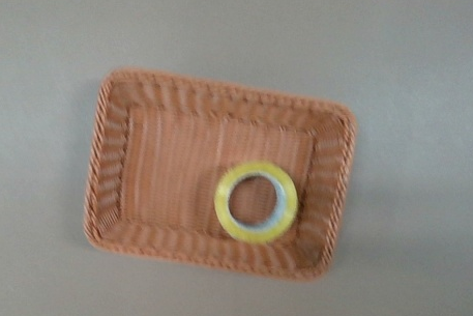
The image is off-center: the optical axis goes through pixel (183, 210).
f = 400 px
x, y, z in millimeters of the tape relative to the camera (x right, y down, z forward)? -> (122, 26, 564)
